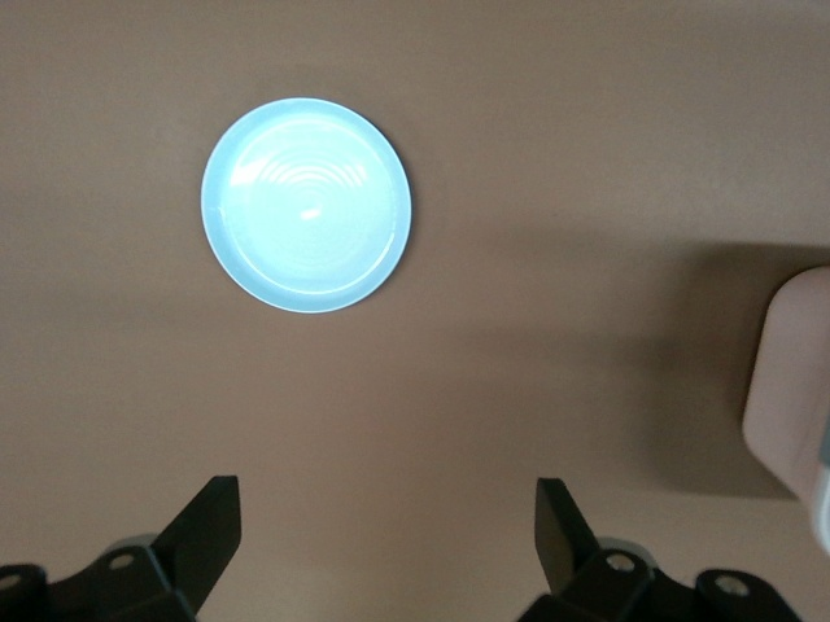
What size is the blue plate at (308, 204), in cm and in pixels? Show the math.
True span ≈ 18.6 cm
Edge pixels: (306, 99), (306, 312)
Span in the image = 312 − 99 = 213 px
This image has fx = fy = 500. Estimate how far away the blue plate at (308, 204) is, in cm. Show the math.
Depth = focal length × true span ÷ span in the image = 500 × 18.6 ÷ 213 = 43.7 cm
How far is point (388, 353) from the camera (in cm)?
48.9
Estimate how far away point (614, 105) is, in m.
0.43
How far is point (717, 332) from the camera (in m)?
0.48
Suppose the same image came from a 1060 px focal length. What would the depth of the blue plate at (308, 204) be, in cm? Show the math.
Depth = focal length × true span ÷ span in the image = 1060 × 18.6 ÷ 213 = 92.6 cm
